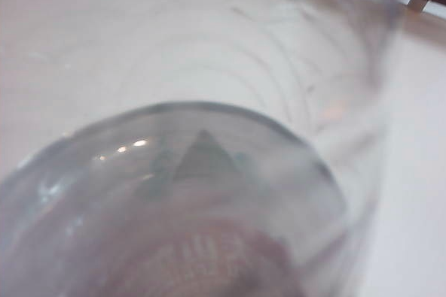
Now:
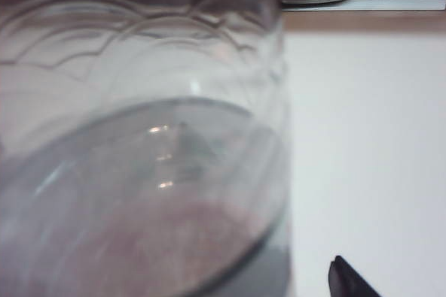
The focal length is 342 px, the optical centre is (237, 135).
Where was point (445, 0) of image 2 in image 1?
out of view
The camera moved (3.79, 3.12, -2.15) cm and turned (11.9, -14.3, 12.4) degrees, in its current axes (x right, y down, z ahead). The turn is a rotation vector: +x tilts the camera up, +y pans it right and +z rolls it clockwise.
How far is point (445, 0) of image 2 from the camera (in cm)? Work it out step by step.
In image 1: out of view, so can't triangulate
Depth ≈ 51.0 cm
